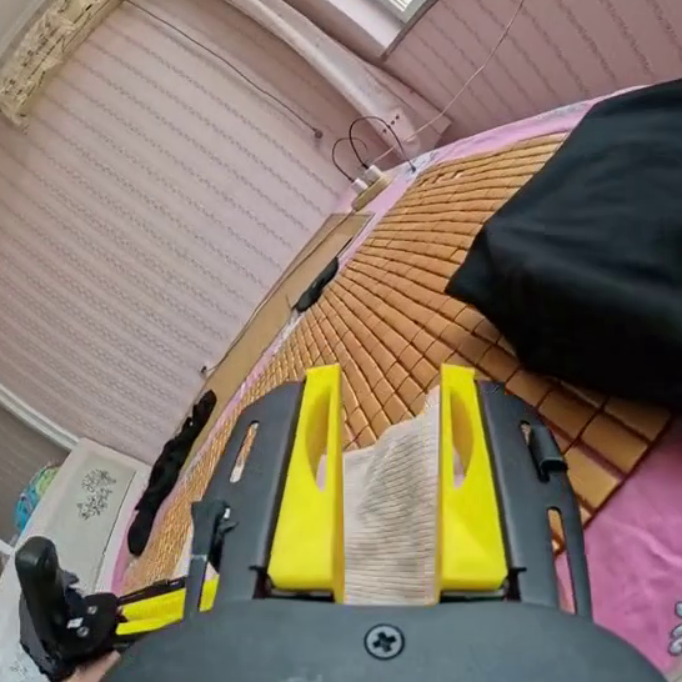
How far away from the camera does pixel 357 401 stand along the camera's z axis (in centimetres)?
42.1

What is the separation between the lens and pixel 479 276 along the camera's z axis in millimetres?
260

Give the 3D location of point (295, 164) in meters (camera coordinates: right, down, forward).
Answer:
(-0.263, -0.947, 1.766)

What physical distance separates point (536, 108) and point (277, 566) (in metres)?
1.558

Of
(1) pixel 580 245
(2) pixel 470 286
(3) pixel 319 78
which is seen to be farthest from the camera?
(3) pixel 319 78

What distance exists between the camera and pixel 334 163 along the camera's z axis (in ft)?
5.915

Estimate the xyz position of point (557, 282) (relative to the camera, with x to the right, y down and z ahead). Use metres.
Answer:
(0.116, -0.033, 0.164)

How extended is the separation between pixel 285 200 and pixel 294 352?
4.275 feet

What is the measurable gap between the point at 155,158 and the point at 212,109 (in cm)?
38.9

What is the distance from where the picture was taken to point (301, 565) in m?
0.059

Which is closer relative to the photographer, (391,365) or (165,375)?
(391,365)

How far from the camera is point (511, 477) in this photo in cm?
7.0

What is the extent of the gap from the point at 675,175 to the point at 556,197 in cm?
9.8

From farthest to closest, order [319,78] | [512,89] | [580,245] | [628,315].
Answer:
[319,78] → [512,89] → [580,245] → [628,315]

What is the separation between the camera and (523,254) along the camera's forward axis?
0.681 ft

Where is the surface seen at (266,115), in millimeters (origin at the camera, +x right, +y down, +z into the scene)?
(-425, -1198, 1659)

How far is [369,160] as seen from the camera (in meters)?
1.766

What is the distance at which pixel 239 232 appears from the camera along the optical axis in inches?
71.07

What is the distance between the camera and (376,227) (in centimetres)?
87.8

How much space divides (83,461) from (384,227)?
82.17 inches

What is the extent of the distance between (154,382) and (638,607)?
2.191 metres

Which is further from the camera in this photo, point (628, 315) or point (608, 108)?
point (608, 108)

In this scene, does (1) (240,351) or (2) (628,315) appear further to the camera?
(1) (240,351)
